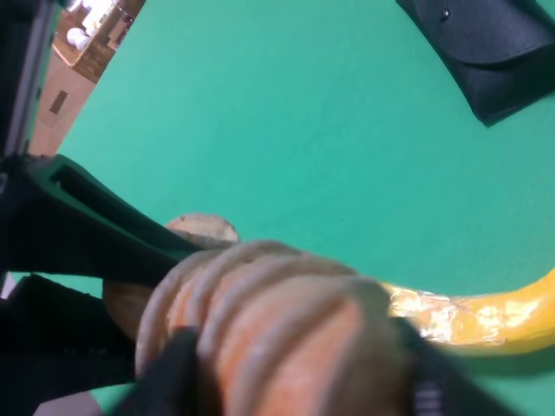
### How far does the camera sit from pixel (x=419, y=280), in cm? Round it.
37 cm

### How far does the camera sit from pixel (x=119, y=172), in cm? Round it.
65 cm

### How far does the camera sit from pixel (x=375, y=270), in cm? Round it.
39 cm

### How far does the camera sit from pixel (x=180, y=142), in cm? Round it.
60 cm

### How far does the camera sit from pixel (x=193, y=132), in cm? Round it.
60 cm

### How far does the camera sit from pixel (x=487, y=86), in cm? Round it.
38 cm

